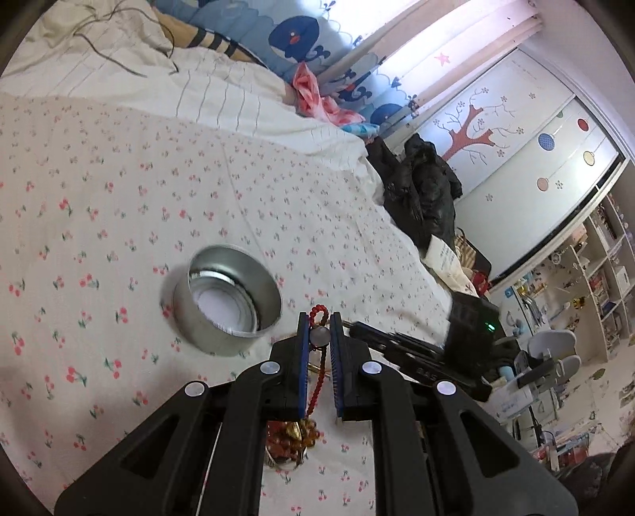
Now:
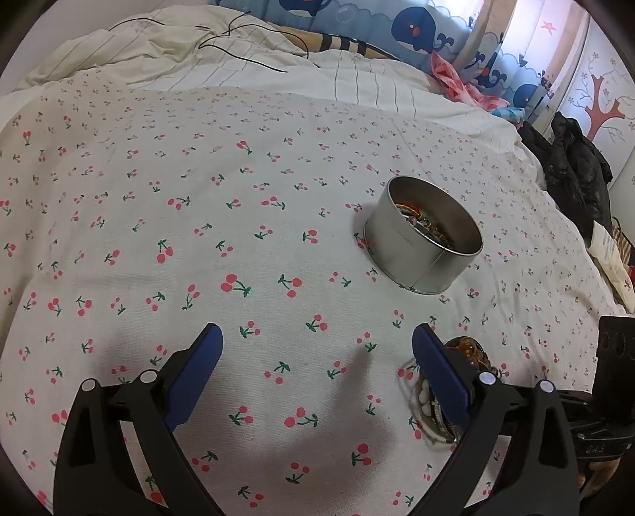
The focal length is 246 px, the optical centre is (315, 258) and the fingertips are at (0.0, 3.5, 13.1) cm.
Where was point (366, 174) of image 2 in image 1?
[178, 224]
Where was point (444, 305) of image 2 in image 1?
[245, 359]
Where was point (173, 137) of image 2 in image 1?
[9, 187]
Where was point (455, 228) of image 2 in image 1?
[260, 290]
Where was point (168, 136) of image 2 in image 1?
[5, 185]
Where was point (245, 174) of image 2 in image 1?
[64, 240]
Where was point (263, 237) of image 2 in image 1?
[80, 325]
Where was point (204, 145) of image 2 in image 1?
[32, 201]
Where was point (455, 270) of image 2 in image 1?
[247, 342]
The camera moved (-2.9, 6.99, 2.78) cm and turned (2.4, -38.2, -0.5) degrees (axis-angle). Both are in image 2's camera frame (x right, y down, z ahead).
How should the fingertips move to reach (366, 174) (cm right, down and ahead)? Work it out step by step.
Same point in image 1: (178, 224)
Lens distortion: significant, but it mostly cancels in the depth
Corrected for the turn = (178, 224) rotated by (-2.4, 38.2, 0.5) degrees = (355, 238)
Parallax in y = 238 - 174 = 64 px
Pixels from centre = 238 - 258 = -20 px
Depth = (focal length * move down - pixels from centre * move ahead) / parallax = (246 * 6.99 - (-20) * 2.78) / 64 = (1719.54 - (-55.6)) / 64 = 1775.14 / 64 = 27.7 cm
Right of the camera ≈ 6.1 cm
Down from the camera ≈ -10.1 cm
Offset = (right, down, depth) - fingertips = (6.1, -10.1, 27.7) - (0.0, 3.5, 13.1) = (6.1, -13.6, 14.6) cm
Would closing now pinch that exact spot? no
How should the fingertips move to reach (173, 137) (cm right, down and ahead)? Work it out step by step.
Same point in image 1: (9, 187)
Lens distortion: too large to triangulate
Depth by eye ≈ 21.1 cm
Right of the camera ≈ -15.6 cm
Down from the camera ≈ -13.2 cm
Offset = (right, down, depth) - fingertips = (-15.6, -13.2, 21.1) - (0.0, 3.5, 13.1) = (-15.6, -16.7, 8.0) cm
Would closing now pinch that exact spot? no
